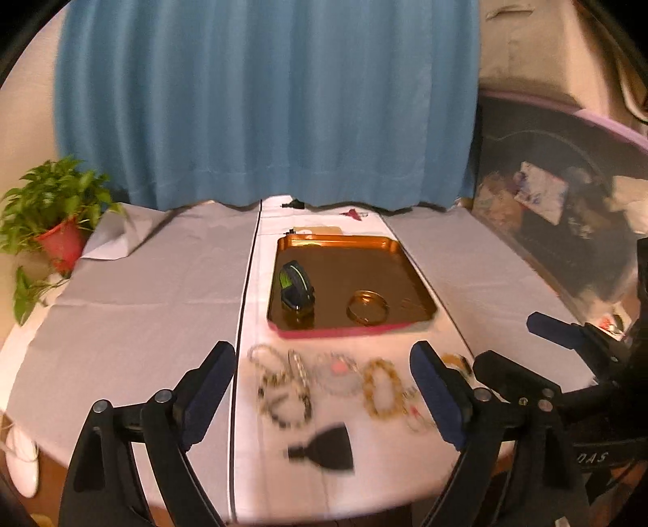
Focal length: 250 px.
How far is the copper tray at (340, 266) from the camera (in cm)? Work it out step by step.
True size: about 26.1 cm
Edges: (271, 286), (425, 286)
Size in pixels = 425 - 271 = 154 px
Distance = focal length * true size / size in pixels = 250 * 26.1 / 154 = 42.4 cm
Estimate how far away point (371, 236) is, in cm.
53.0
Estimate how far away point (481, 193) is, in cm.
66.1
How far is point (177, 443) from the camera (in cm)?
5.0
